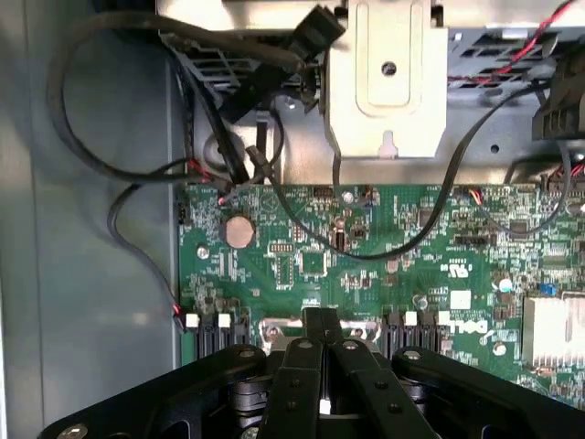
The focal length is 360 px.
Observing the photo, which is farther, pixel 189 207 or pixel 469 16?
pixel 189 207

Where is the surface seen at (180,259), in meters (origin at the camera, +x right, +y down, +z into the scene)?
(-0.074, 0.024, 0.239)

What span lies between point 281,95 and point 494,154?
148mm

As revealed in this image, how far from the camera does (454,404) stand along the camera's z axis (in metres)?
0.091

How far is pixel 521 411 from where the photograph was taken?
7.6cm

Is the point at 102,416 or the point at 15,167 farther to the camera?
the point at 15,167

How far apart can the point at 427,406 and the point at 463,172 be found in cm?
18.4

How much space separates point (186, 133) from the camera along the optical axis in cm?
24.2

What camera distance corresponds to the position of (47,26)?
0.395 ft

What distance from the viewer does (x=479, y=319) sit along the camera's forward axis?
23.4cm

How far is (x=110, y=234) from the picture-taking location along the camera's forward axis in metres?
0.157

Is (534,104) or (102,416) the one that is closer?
(102,416)

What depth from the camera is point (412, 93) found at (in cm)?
14.7

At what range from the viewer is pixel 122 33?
0.173m

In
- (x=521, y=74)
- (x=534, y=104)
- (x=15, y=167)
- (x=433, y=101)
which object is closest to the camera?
(x=15, y=167)

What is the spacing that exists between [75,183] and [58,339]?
2.18 inches

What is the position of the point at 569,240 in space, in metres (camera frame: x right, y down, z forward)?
(0.178, 0.011, 0.228)

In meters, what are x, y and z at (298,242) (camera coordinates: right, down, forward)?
(0.004, 0.013, 0.235)

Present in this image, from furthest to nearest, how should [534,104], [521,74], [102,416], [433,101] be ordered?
1. [534,104]
2. [521,74]
3. [433,101]
4. [102,416]

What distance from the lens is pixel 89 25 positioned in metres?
0.113

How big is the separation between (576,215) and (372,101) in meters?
0.175

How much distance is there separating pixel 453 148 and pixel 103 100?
0.209 m

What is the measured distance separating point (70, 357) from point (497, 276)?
0.778ft
